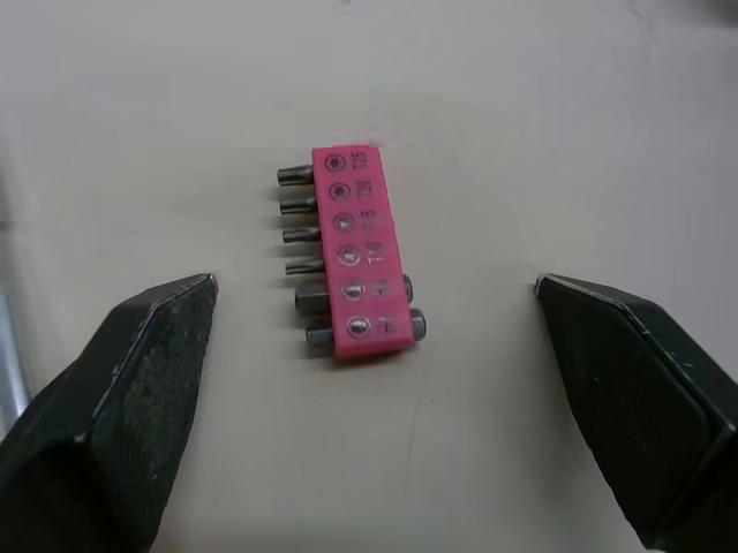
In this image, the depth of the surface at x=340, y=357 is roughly 0.093 meters.
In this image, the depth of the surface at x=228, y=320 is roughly 0.103 meters.
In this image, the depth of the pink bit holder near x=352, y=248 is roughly 0.097 meters.
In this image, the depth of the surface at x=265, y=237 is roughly 0.110 meters.
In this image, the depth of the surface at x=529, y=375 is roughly 0.099 meters.
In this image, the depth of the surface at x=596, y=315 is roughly 0.078 meters.
